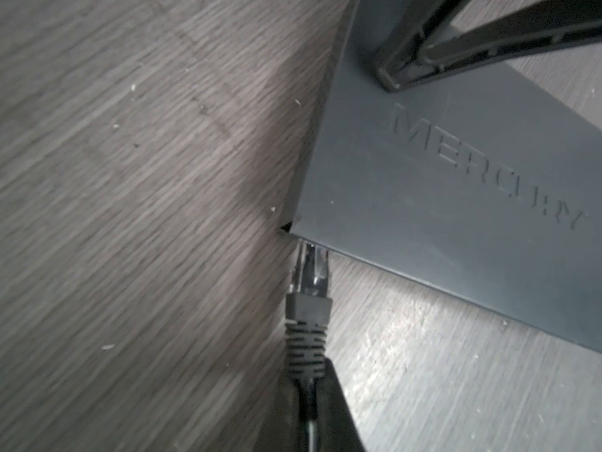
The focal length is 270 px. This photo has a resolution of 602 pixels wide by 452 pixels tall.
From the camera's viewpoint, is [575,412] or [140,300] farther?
[575,412]

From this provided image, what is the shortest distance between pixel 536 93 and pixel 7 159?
225 mm

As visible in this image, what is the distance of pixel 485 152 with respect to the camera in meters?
0.121

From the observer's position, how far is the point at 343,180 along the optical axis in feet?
0.309

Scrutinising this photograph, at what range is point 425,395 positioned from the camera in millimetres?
116

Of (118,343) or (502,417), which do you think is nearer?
(118,343)

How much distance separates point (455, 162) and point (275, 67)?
8.5 cm

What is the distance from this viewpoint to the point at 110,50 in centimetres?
9.4

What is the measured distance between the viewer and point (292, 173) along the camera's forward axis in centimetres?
11.0

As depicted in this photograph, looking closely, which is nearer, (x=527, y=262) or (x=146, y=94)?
(x=146, y=94)

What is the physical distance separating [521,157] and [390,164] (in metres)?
0.078

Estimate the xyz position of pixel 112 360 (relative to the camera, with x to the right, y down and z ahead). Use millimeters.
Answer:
(-58, 39, 85)

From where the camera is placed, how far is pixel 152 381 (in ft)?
0.285

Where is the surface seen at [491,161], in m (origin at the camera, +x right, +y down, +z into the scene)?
(0.087, -0.028, 0.122)

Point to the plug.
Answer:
(312, 270)

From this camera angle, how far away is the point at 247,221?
10.2cm

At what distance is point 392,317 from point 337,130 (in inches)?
3.02

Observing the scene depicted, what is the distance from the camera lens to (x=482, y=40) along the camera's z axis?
0.271ft
